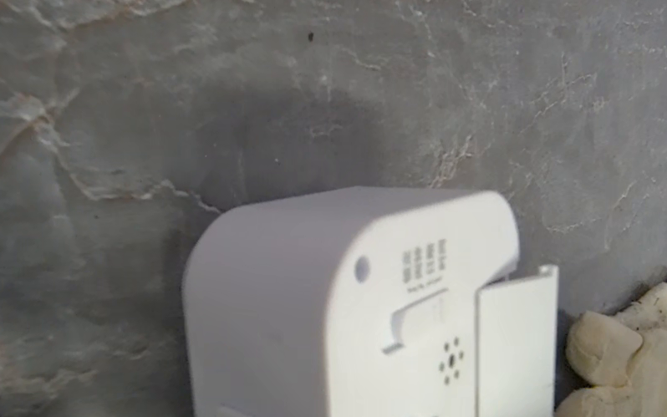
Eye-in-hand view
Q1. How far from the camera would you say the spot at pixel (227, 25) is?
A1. approx. 13.3 cm

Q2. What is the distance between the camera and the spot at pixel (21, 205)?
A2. approx. 9.6 cm

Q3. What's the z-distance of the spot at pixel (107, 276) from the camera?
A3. approx. 10.9 cm

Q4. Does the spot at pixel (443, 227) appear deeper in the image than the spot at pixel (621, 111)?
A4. no

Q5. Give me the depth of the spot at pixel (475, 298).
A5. approx. 11.5 cm

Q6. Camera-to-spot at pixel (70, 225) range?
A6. approx. 10.3 cm

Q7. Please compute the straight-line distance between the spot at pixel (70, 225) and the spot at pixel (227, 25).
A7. approx. 5.7 cm

